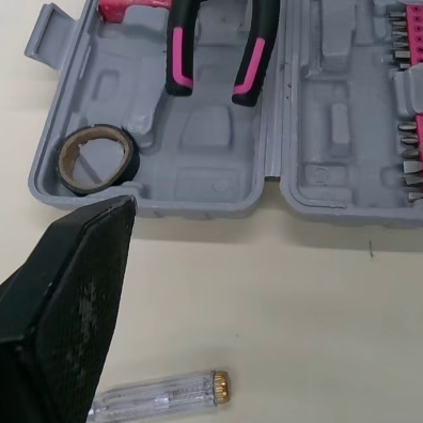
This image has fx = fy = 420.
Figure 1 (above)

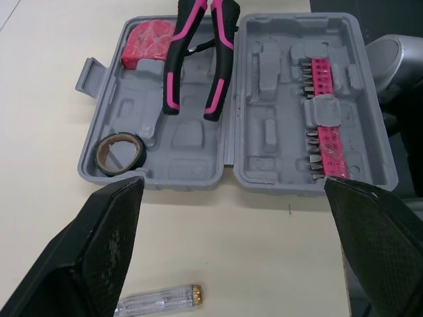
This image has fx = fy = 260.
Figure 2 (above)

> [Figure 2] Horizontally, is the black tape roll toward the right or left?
left
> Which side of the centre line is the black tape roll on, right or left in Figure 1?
left
